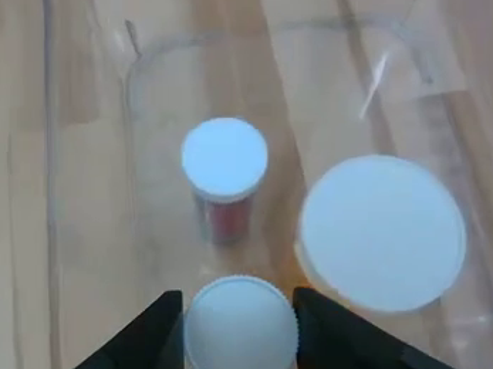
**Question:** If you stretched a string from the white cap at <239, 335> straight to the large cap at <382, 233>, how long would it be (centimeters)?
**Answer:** 5.2 centimeters.

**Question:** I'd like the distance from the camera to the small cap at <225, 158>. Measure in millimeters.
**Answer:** 137 millimeters.

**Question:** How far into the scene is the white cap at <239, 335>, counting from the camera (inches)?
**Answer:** 3.8 inches.

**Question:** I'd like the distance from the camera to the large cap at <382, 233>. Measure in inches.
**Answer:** 4.7 inches.

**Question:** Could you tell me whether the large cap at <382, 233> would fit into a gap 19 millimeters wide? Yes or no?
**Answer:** No.

